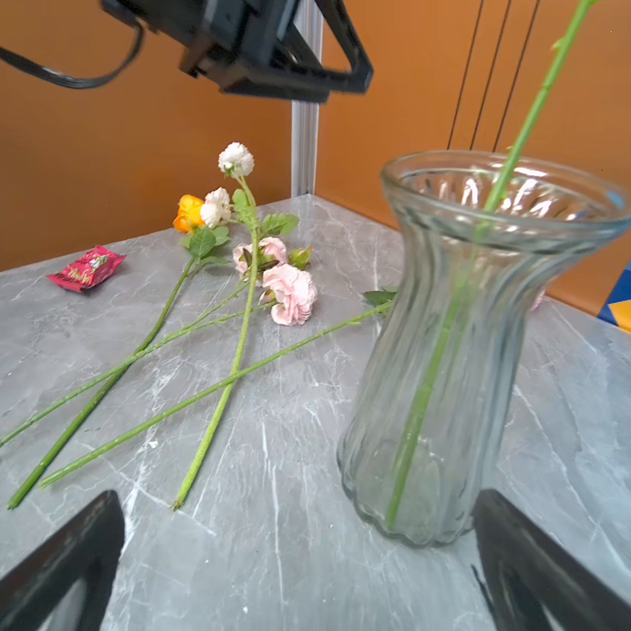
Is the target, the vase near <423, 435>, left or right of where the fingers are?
Right!
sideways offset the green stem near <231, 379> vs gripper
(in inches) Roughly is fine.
I'd say 2 inches to the left.
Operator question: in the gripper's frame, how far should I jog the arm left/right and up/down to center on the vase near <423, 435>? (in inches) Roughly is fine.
Go 3 inches to the right and 2 inches down.
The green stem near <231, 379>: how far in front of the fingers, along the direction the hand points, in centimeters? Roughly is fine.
That'd be 21 centimeters.
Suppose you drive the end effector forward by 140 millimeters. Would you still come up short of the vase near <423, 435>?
no
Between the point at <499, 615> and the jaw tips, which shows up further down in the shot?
The point at <499, 615> is further down in the shot.
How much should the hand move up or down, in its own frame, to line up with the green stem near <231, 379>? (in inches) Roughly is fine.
Move 5 inches down.
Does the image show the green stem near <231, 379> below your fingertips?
No.
